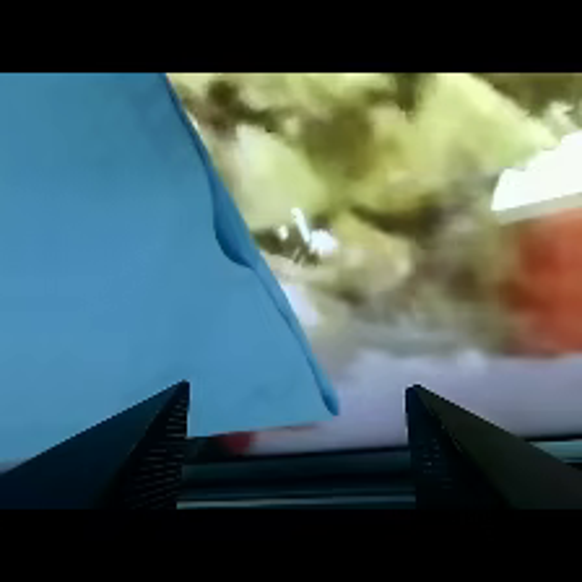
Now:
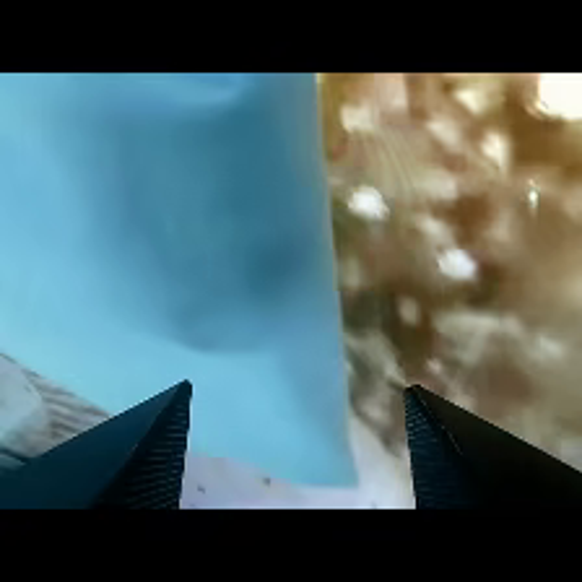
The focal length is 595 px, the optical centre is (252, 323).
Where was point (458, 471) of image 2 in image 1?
on the gripper
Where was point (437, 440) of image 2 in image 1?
on the gripper
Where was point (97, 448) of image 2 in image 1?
on the gripper
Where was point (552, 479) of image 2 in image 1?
on the gripper
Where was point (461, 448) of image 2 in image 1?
on the gripper
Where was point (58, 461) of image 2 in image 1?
on the gripper
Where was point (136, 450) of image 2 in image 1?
on the gripper
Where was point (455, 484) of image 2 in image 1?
on the gripper
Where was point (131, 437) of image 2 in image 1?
on the gripper
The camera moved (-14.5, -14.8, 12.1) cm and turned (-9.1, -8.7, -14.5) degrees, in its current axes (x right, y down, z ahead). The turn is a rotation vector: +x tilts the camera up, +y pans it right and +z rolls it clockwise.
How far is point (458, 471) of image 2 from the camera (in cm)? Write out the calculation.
Match in image 1: it moves with the camera, so can't triangulate
Depth by eye: about 12.7 cm
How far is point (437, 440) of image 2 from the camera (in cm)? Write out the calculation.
Match in image 1: it moves with the camera, so can't triangulate
Depth by eye: about 13.8 cm
